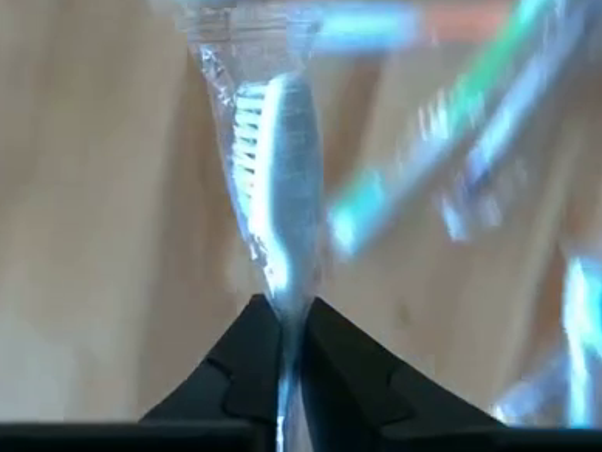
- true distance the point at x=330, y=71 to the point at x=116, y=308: 5.8 in
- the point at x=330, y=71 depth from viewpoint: 9.1 in
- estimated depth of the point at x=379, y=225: 9.0 in
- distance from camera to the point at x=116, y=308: 9.0 in
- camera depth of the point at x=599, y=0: 8.7 in
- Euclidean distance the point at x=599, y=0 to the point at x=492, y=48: 1.7 in
